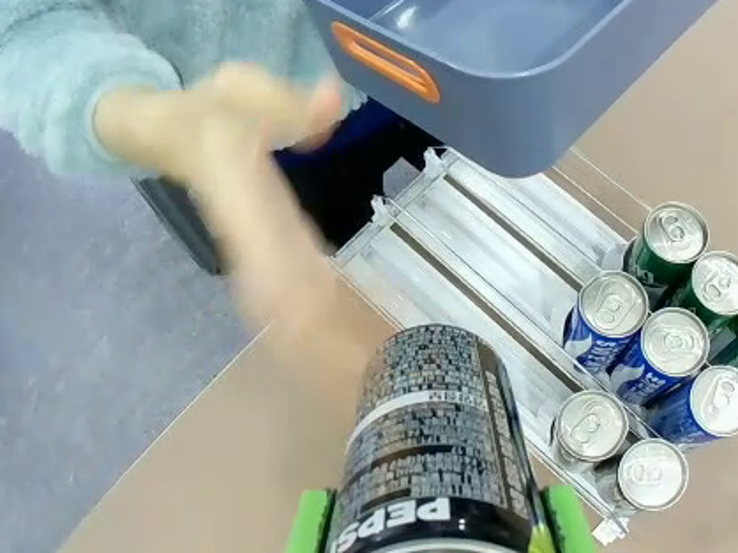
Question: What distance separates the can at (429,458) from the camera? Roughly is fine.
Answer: Seen from the camera, the can at (429,458) lies at a depth of 12 centimeters.

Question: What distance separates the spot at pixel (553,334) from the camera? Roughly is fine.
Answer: Seen from the camera, the spot at pixel (553,334) lies at a depth of 57 centimeters.

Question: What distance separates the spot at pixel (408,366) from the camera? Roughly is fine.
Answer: Seen from the camera, the spot at pixel (408,366) lies at a depth of 16 centimeters.

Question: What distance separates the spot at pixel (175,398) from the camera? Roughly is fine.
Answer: Seen from the camera, the spot at pixel (175,398) lies at a depth of 160 centimeters.

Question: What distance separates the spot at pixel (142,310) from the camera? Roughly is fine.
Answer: Seen from the camera, the spot at pixel (142,310) lies at a depth of 171 centimeters.

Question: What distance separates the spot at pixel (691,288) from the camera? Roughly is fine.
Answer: Seen from the camera, the spot at pixel (691,288) lies at a depth of 43 centimeters.

